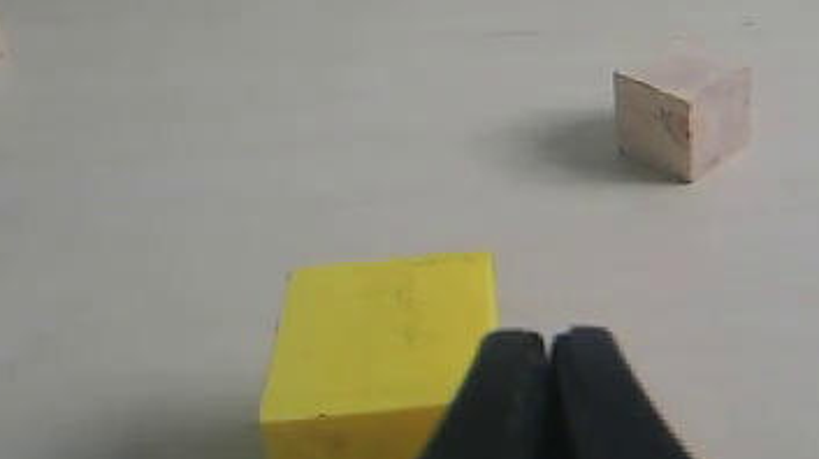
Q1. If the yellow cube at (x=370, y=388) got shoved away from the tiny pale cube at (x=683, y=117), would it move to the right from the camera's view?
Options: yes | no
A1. no

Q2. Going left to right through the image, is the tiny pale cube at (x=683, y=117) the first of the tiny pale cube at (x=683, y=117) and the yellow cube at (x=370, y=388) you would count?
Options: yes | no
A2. no

